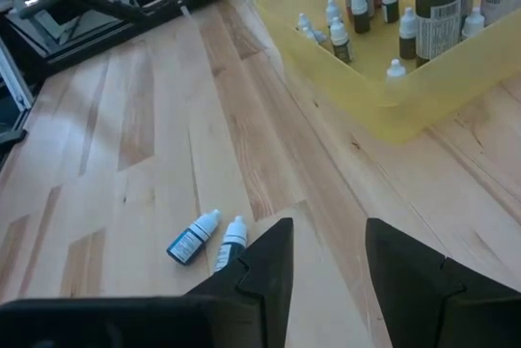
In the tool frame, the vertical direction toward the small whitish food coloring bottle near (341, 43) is up.
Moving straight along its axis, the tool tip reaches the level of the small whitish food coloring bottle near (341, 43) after 25.8 cm.
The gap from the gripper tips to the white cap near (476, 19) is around 25.0 cm.
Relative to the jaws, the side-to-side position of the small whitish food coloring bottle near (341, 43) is 3.1 cm to the right.
